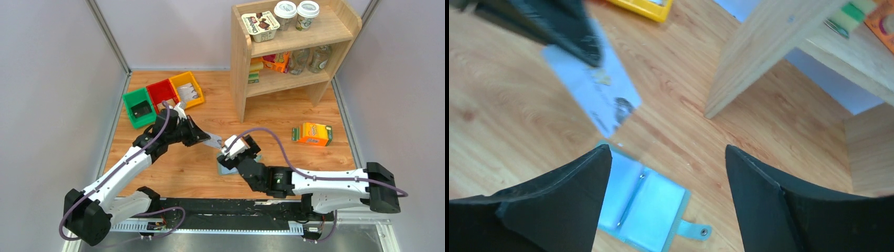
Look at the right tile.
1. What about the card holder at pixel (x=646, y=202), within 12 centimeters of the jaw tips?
no
